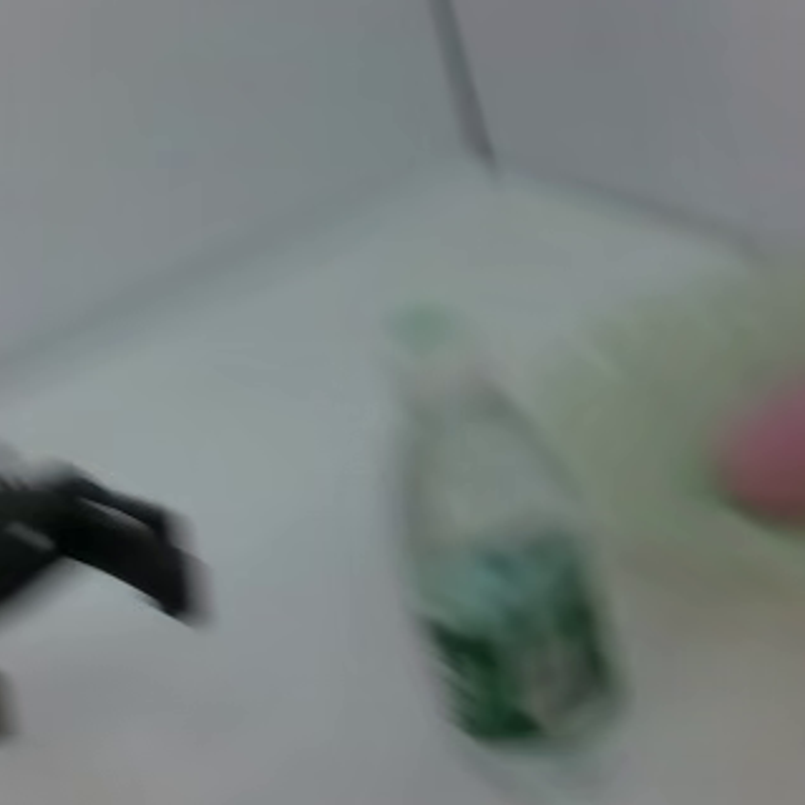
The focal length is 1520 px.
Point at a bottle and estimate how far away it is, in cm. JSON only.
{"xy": [501, 579], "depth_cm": 45.8}
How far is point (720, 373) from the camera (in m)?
0.66
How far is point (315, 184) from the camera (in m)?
1.02
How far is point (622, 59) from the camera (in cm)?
85.1
